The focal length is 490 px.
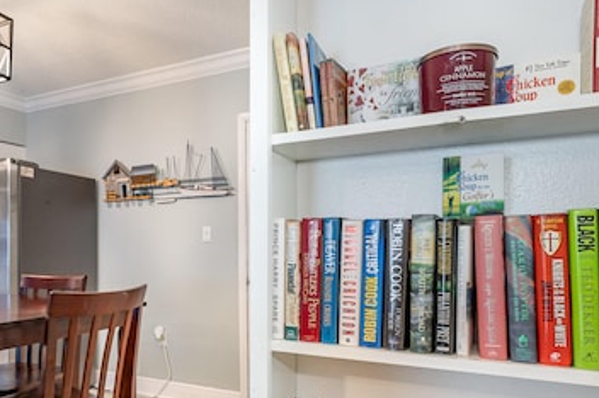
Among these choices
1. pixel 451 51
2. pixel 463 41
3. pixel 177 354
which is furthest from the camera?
pixel 177 354

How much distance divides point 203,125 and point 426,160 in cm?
252

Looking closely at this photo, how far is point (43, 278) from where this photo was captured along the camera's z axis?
2.13 meters

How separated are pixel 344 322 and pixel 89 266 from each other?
10.2 ft

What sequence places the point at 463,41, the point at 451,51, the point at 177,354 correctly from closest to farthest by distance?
the point at 451,51 → the point at 463,41 → the point at 177,354

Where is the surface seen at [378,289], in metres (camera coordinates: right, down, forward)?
(0.14, 0.17, 0.92)

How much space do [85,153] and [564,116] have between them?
3555 millimetres

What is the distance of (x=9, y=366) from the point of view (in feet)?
6.00

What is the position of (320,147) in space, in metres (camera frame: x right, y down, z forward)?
(0.04, -0.11, 1.06)

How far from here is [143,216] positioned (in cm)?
351

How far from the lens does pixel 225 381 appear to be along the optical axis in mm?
3182

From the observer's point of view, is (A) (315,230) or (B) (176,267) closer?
(A) (315,230)

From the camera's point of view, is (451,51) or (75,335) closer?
(451,51)

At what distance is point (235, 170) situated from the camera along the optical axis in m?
3.27

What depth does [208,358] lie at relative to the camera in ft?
10.6

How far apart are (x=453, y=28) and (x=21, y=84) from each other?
3524 mm

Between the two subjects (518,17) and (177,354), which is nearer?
(518,17)

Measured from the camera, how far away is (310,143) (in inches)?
40.0

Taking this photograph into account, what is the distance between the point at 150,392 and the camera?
11.0 feet

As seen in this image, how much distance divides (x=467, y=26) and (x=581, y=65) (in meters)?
0.24

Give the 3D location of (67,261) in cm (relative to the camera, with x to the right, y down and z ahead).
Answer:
(-170, 45, 335)

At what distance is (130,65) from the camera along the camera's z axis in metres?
3.39

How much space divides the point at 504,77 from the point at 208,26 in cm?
227
